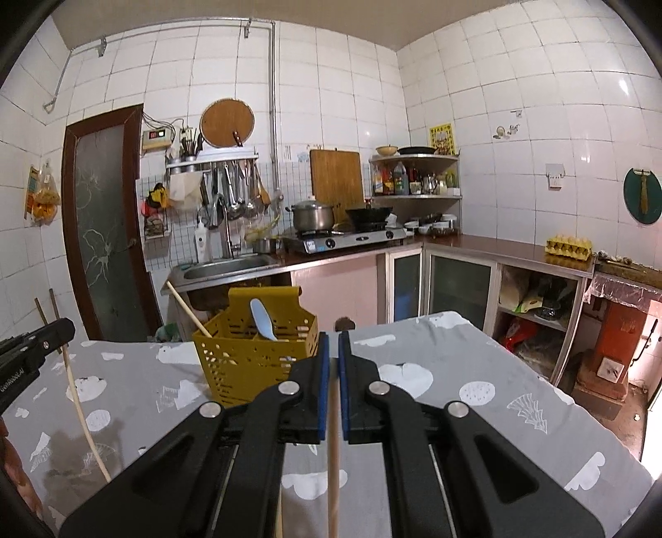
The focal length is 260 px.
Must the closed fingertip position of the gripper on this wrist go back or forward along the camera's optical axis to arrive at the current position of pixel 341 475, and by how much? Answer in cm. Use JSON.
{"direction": "forward", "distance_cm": 7.9}

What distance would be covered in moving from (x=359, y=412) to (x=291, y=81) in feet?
6.81

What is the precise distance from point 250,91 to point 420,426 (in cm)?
194.9

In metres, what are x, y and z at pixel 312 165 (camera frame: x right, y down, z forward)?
(-0.138, -0.760, 1.711)

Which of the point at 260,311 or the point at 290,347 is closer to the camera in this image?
the point at 290,347

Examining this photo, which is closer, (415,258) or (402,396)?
(402,396)

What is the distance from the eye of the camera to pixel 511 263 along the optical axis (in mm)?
1062

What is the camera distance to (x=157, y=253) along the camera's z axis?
4.353 feet

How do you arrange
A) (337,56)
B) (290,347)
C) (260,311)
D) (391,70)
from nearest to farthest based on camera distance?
(290,347), (260,311), (337,56), (391,70)

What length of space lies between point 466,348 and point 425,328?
108 millimetres

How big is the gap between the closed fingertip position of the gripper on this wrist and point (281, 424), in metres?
0.07

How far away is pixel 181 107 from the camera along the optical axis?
1.19m

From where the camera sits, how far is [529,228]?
1.36 m

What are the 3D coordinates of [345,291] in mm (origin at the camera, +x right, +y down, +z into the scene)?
(78, 111, 1435)

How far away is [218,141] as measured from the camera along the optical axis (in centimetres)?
136.1

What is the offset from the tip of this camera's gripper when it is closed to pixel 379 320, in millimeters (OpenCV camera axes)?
(305, 282, 1486)

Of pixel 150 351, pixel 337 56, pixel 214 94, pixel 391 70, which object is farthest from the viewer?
pixel 391 70

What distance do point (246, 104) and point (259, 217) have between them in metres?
0.80

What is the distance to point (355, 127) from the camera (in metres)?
1.84

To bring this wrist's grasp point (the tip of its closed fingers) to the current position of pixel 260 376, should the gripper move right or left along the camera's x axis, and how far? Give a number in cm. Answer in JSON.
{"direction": "left", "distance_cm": 8.7}

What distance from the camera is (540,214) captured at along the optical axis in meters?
1.27

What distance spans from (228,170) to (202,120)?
0.41 metres

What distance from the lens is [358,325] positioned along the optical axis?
1.54 meters

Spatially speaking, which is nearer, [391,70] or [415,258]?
[415,258]

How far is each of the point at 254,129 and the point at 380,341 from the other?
160.4cm

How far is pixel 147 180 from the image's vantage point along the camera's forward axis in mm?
1204

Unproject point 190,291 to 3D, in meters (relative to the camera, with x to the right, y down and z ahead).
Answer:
(-0.666, 0.093, 1.073)
